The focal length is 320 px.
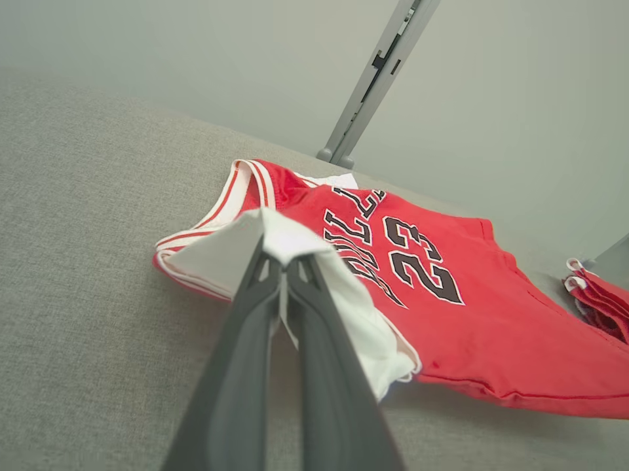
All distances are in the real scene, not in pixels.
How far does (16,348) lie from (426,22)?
2.855ft

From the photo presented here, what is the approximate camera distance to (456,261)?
0.381 metres

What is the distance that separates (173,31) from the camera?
63.8cm

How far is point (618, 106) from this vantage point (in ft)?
2.882

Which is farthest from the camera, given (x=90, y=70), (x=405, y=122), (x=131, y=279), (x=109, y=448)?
(x=405, y=122)

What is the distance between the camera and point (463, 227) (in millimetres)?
449

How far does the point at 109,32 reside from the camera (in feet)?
2.021

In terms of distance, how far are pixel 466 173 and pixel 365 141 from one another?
0.323 m

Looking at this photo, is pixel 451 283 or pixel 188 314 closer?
pixel 188 314

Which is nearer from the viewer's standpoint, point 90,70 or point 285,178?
point 285,178

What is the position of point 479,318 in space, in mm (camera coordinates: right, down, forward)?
(154, 78, 322)

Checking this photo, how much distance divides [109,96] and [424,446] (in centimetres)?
49.8

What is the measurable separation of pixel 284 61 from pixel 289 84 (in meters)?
0.054

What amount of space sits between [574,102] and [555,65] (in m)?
0.127

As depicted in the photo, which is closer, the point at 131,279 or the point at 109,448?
the point at 109,448

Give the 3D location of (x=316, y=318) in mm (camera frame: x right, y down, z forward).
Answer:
(0, 19, 75)

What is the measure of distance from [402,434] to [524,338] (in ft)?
0.549

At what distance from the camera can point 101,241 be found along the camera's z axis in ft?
0.712

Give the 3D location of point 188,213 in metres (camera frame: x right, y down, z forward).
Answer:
(-0.113, -0.020, 0.275)

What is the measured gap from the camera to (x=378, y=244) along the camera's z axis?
1.101ft

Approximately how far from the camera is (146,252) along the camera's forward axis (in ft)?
0.750

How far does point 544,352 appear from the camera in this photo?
1.011 ft

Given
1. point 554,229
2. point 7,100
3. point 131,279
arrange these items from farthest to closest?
point 554,229
point 7,100
point 131,279
